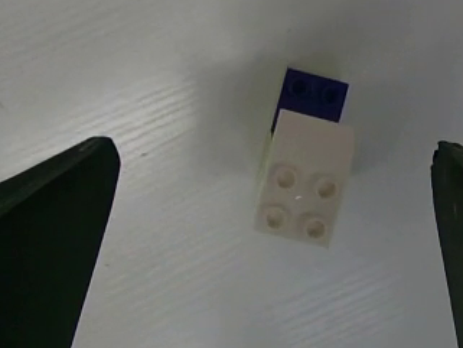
How far from the tips of my gripper is the lego @ (309, 161)?
~2.9 in.
